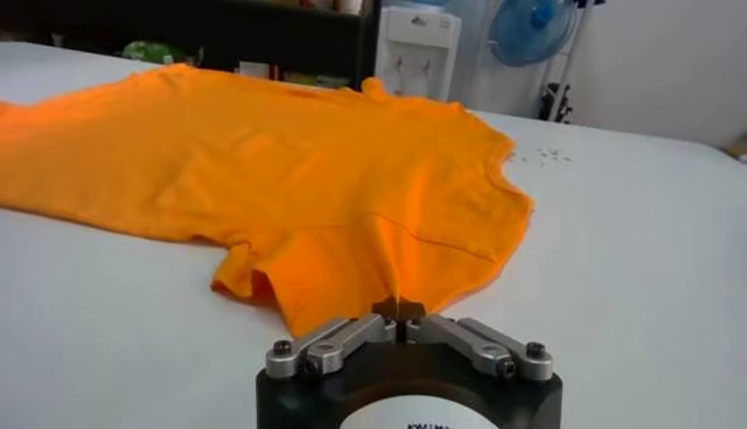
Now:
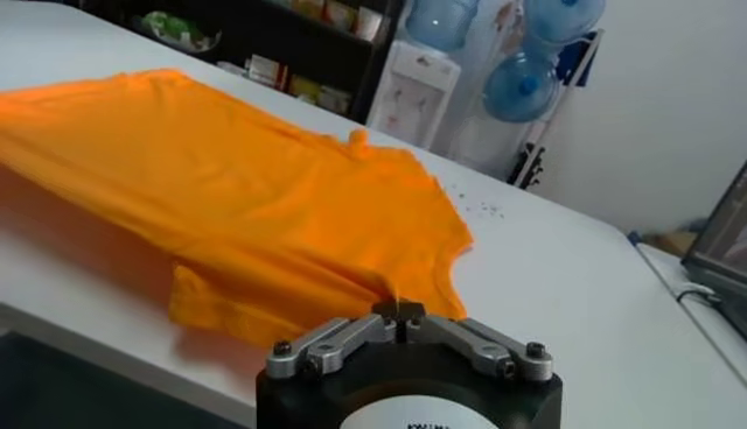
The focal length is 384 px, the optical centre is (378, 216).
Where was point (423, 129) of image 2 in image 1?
[434, 94]
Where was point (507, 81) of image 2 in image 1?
[515, 19]
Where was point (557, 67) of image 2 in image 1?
out of view
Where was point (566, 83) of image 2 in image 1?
[582, 5]
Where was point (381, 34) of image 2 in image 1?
[367, 3]
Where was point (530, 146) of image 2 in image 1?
[554, 86]
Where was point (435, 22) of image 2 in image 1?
out of view
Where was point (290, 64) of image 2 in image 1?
[279, 63]
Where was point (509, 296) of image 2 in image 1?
[624, 258]
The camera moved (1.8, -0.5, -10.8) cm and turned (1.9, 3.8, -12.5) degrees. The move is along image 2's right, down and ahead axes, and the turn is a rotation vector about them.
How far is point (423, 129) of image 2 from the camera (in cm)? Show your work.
In image 1: (434, 94)
Lens distortion: small
Without the rotation = (434, 94) rotated by (-1.9, -3.8, 12.5) degrees = (431, 121)
Disparity in x = 431 − 423 = 8 px, too small to triangulate
Estimated depth ≈ 167.8 cm
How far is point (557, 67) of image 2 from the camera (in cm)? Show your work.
In image 1: out of view, so can't triangulate
Estimated depth ≈ 154.1 cm
